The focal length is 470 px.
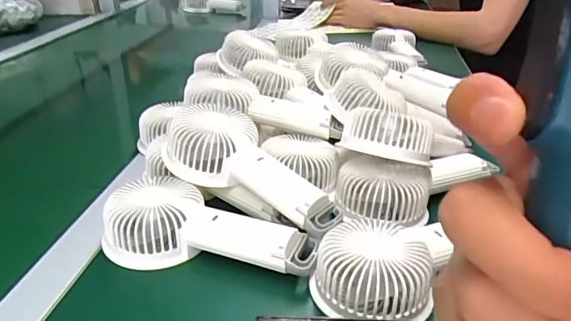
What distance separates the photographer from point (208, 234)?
363 mm

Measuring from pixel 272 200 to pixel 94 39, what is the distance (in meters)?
0.951

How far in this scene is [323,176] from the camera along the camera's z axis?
1.462 feet

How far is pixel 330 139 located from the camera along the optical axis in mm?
482

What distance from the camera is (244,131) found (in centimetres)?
42.5

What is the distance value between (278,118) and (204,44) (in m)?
0.886

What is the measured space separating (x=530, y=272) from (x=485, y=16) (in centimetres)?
90.7

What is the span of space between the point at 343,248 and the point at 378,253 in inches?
0.97

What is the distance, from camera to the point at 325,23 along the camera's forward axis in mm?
1076

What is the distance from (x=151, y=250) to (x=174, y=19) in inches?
61.50

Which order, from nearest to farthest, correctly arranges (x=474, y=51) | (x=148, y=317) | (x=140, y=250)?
1. (x=148, y=317)
2. (x=140, y=250)
3. (x=474, y=51)

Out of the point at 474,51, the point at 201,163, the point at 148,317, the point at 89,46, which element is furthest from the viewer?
the point at 89,46

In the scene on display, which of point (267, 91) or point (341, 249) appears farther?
point (267, 91)

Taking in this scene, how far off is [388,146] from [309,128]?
0.337ft

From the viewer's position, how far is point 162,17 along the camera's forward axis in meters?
1.749

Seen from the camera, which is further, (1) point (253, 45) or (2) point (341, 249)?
(1) point (253, 45)

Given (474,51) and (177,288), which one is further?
(474,51)

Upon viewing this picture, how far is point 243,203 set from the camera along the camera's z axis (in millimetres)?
420

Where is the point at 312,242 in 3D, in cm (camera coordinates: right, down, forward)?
(2.1, 6.5, 37.2)

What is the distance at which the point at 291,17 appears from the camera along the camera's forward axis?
112.7 centimetres

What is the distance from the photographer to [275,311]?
0.339 metres

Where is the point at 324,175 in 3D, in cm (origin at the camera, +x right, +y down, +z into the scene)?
(3.7, 1.4, 44.5)

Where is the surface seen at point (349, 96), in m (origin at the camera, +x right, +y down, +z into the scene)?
(0.065, -0.065, 0.482)
